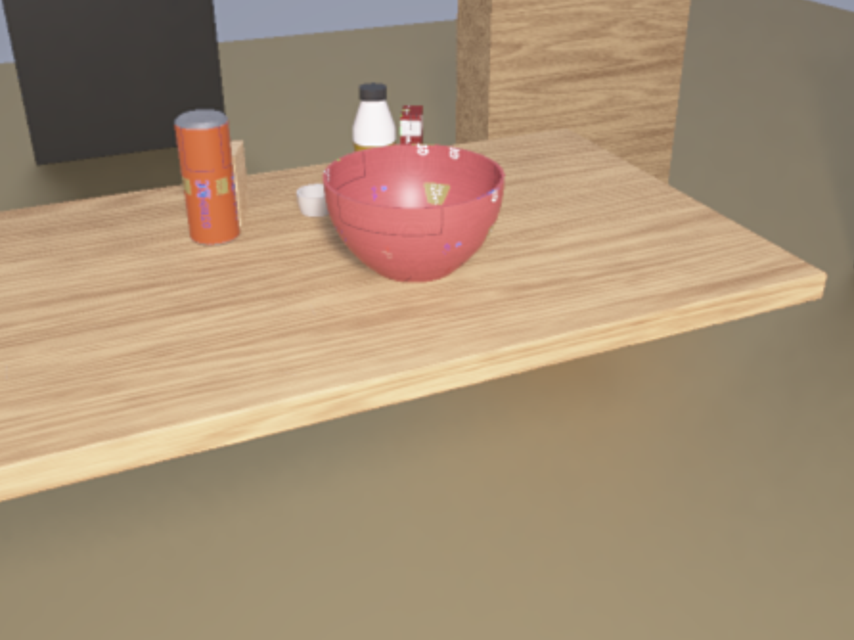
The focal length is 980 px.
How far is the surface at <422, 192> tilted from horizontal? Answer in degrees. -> Approximately 66°.
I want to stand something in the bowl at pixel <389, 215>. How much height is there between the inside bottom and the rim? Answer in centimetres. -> Approximately 9.1 centimeters.
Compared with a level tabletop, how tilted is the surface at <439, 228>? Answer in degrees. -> Approximately 82°.
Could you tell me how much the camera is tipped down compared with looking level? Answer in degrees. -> Approximately 29°.
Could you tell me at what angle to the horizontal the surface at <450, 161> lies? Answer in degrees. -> Approximately 85°.
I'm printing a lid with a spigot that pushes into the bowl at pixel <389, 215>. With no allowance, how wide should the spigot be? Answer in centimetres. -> Approximately 17.0 centimeters.
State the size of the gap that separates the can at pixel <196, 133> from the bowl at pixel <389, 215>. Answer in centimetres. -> Approximately 11.0 centimeters.
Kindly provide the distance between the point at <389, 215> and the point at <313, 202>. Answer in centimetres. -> Approximately 23.7 centimeters.
